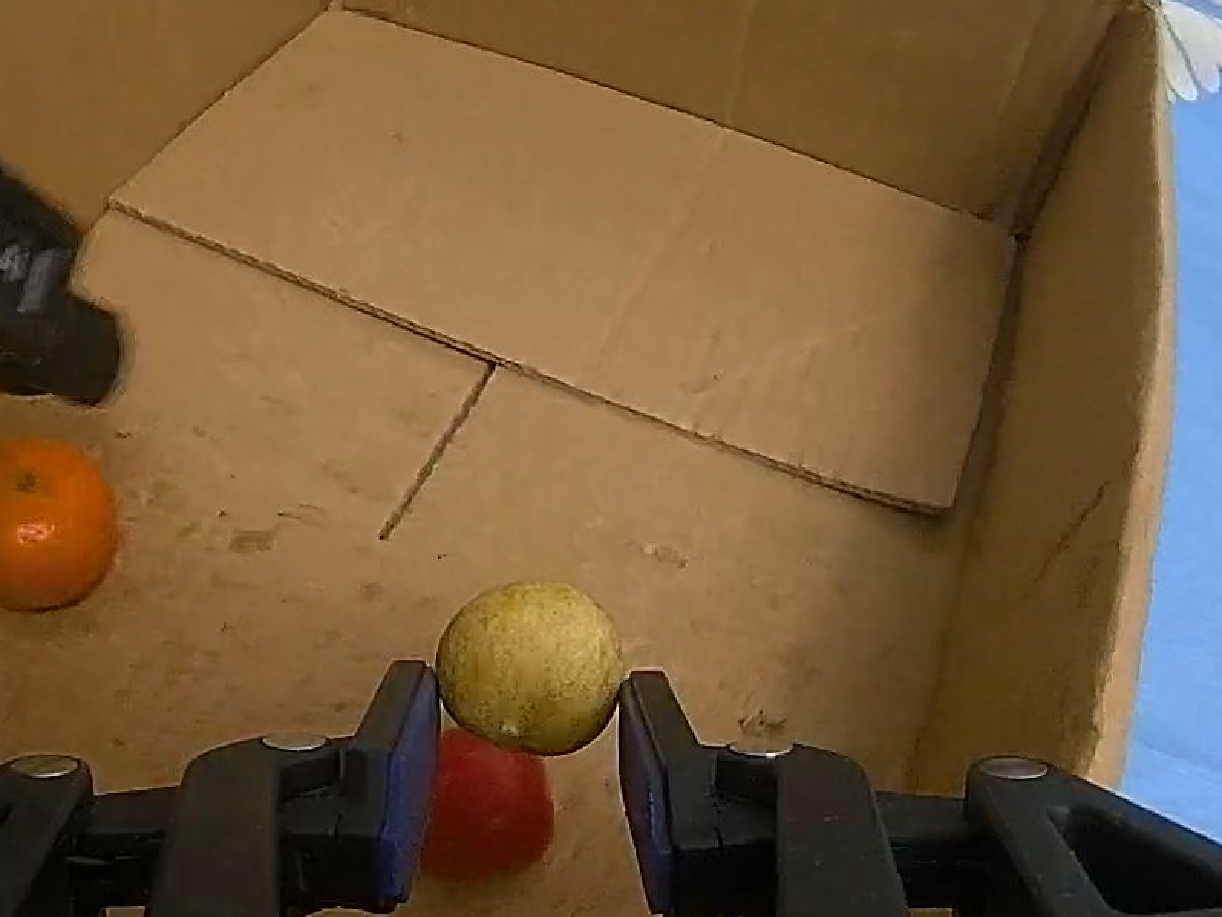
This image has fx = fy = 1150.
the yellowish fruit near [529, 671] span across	2.3 centimeters
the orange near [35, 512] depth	23.0 centimeters
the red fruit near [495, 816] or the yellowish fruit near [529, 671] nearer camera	The yellowish fruit
